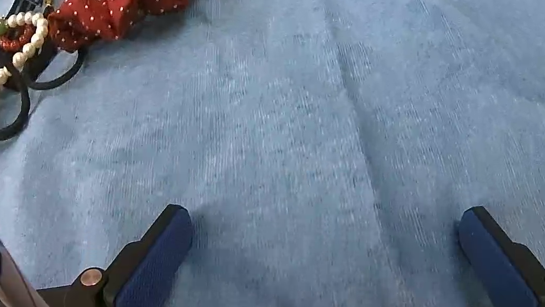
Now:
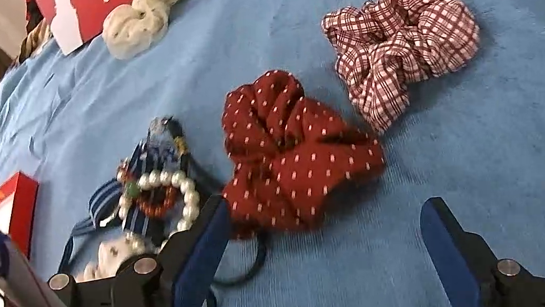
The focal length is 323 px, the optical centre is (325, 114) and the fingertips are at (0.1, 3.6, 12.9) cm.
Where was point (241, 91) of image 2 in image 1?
out of view
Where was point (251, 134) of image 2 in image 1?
out of view
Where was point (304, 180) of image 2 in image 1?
out of view
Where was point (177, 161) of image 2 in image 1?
[41, 9]
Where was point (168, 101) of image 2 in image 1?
out of view
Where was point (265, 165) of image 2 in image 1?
out of view
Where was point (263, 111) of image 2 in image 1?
out of view
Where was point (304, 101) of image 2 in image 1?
out of view
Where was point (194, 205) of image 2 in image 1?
[42, 36]
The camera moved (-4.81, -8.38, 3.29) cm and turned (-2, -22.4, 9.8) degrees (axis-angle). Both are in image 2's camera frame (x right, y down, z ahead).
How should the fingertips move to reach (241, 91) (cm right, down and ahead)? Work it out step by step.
In image 1: out of view, so can't triangulate
Depth ≈ 18.1 cm
Right of the camera ≈ -4.9 cm
Down from the camera ≈ -1.3 cm
From the fingertips = (right, down, depth) − fingertips = (-4.9, -1.3, 18.1) − (0.1, 3.6, 12.9) = (-5.0, -4.9, 5.2) cm
Would closing now pinch that exact spot? no
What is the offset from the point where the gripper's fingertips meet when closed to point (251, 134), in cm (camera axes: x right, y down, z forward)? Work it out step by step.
In image 1: out of view, so can't triangulate
Depth ≈ 16.0 cm
Right of the camera = (x − centre x) × depth ÷ focal length = (251 − 325) × 16.0 ÷ 323 = -3.7 cm
Down from the camera = (y − centre y) × depth ÷ focal length = (134 − 114) × 16.0 ÷ 323 = 1.0 cm
From the fingertips = (right, down, depth) − fingertips = (-3.7, 1.0, 16.0) − (0.1, 3.6, 12.9) = (-3.8, -2.6, 3.1) cm
Would closing now pinch that exact spot? no
